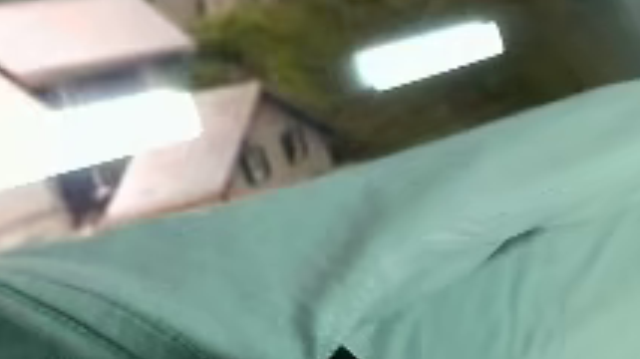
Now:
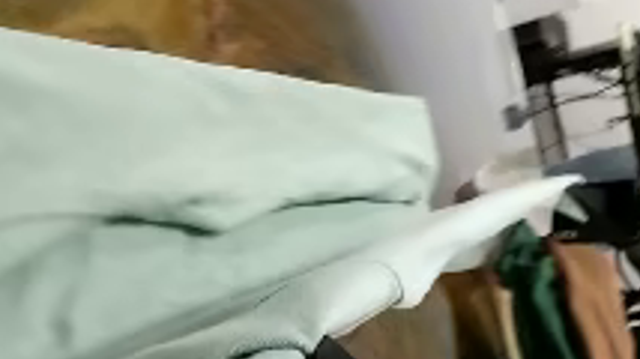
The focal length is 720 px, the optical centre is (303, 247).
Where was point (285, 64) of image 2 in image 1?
[566, 84]
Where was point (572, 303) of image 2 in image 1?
out of view
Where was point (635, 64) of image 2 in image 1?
out of view
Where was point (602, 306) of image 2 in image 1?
out of view
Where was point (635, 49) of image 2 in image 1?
out of view
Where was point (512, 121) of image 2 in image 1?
out of view
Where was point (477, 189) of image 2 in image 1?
out of view
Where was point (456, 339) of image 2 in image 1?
out of view
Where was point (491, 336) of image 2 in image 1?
out of view
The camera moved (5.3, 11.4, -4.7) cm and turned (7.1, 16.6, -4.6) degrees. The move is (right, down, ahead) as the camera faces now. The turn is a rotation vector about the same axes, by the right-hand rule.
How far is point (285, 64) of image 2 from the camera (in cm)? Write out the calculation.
In image 1: (566, 84)
Lens distortion: small
Corrected for the turn = (566, 84) rotated by (-7.1, -16.6, 4.6) degrees = (352, 195)
Shift in y = 195 - 64 = 131 px
Pixels from centre = 195 - 247 = -52 px
Depth = (focal length * move down - pixels from centre * move ahead) / shift = (720 * 11.4 - (-52) * (-4.7)) / 131 = (8208 - 244.4) / 131 = 7963.6 / 131 = 60.8 cm
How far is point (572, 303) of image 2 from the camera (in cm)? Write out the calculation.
In image 1: out of view, so can't triangulate
Depth: about 88.9 cm
